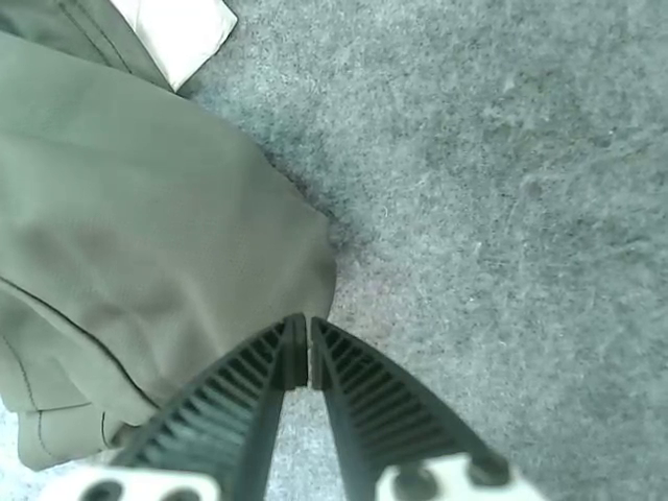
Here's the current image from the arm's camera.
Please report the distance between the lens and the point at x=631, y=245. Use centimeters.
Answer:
21.6 cm
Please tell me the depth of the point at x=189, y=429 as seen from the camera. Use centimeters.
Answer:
8.8 cm
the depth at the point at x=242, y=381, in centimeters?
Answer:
10.2 cm
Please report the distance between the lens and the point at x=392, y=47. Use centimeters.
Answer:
20.4 cm
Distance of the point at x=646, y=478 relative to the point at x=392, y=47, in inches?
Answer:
10.0 in
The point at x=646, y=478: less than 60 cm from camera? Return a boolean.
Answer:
true
